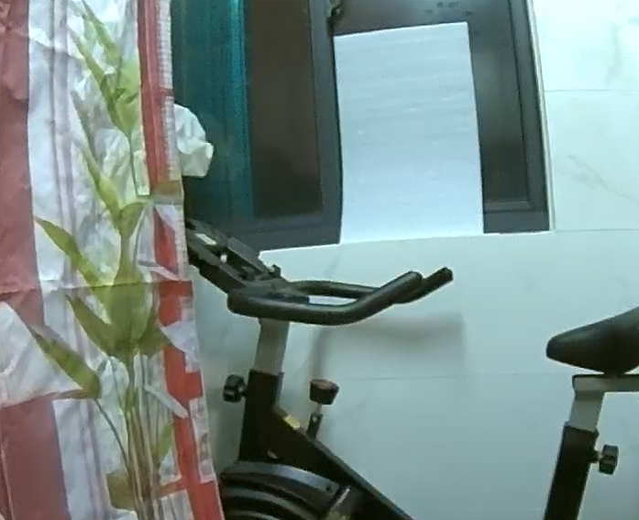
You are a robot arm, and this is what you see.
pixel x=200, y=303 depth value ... 60.7 inches
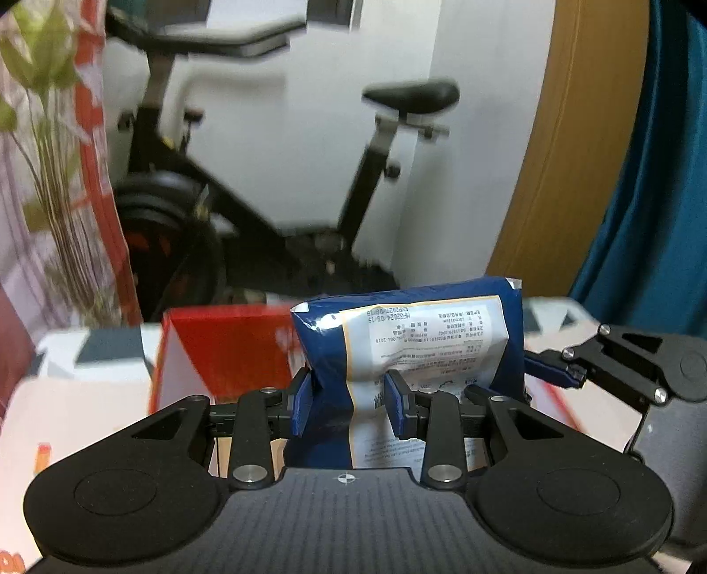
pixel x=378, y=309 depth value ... 5.5 inches
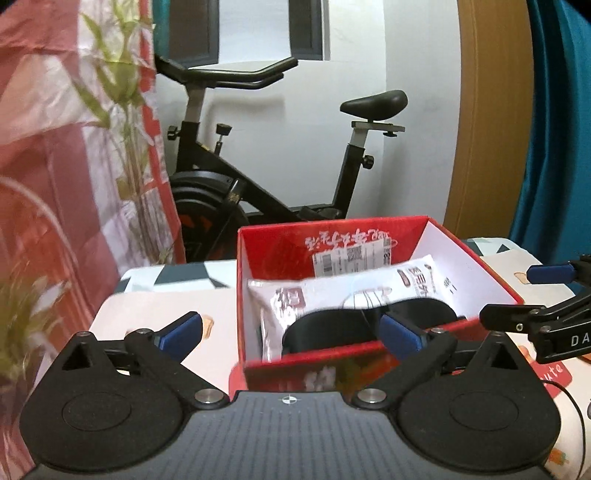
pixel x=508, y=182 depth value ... 27.2 inches
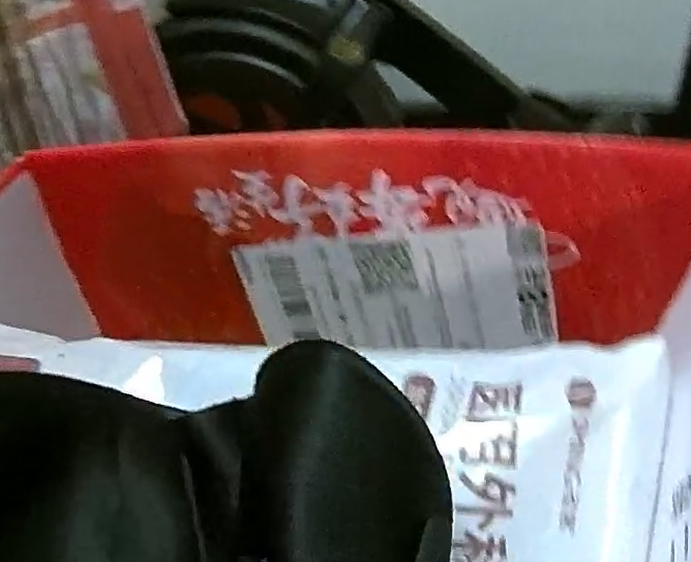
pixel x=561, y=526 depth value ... 7.5 inches
